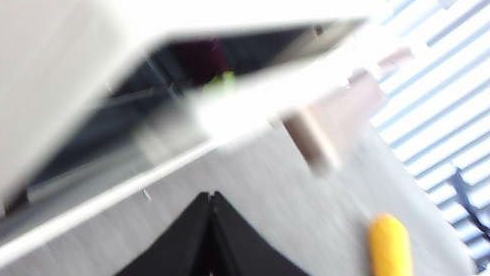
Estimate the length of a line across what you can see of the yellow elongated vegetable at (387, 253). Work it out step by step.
Physical span ≈ 4.5 cm
Endpoints: (371, 256), (409, 251)
Apparent span = √((409 - 371)² + (256 - 251)²) = 38 px
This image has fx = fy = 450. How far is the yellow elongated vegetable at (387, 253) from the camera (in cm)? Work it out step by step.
Depth = focal length · physical span / apparent span = 450 · 4.5 / 38 = 53.3 cm
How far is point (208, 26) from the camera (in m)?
0.113
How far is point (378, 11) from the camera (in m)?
0.313
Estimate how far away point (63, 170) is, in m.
0.197
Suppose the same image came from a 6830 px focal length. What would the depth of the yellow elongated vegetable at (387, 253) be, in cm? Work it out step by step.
Depth = focal length · physical span / apparent span = 6830 · 4.5 / 38 = 808.8 cm
